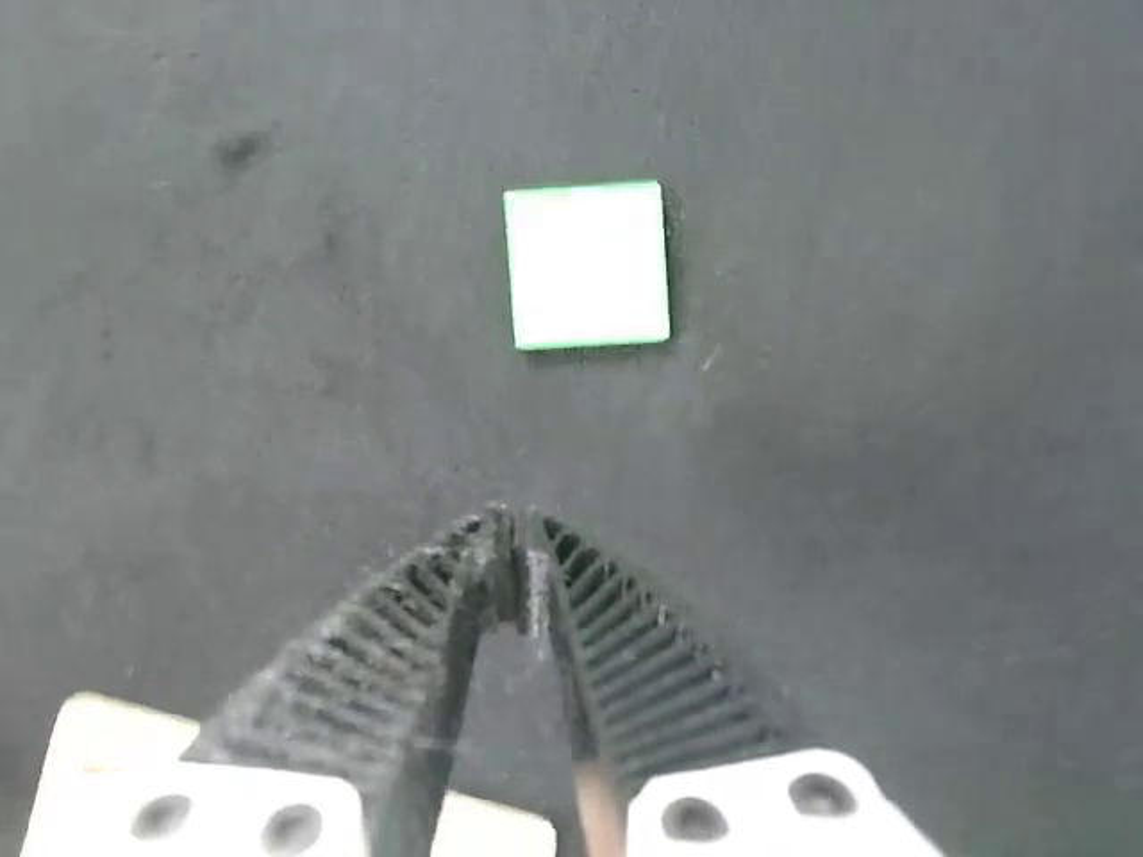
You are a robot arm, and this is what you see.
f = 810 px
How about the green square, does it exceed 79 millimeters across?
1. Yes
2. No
2.
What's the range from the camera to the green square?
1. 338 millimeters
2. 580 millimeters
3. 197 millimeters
3.
